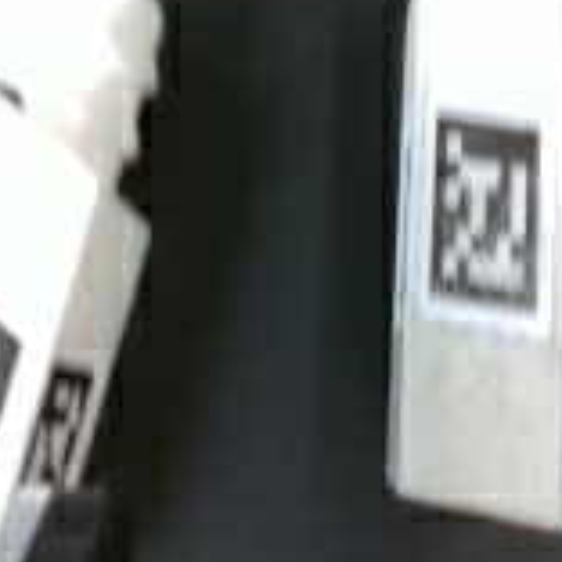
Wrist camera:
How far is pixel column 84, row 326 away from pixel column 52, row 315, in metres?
0.010 m.

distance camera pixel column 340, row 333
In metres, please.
0.134 m.

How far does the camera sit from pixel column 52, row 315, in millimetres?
111 mm.

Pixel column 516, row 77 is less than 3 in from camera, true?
No.

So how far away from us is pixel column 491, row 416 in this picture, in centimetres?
10.0 cm.

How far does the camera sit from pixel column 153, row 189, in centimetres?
14.0 cm.

